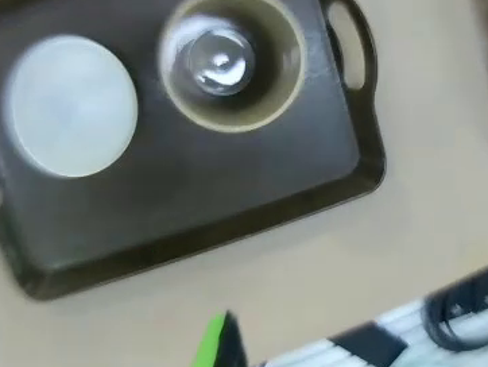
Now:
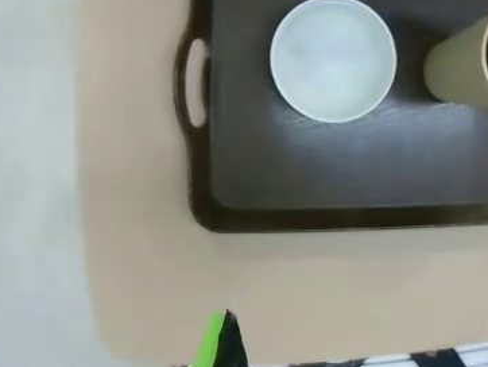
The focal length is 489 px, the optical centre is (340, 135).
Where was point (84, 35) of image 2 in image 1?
out of view
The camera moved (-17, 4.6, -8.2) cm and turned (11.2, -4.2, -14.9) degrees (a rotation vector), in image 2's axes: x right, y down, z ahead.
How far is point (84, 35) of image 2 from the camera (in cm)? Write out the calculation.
In image 1: out of view, so can't triangulate
Depth ≈ 42.6 cm
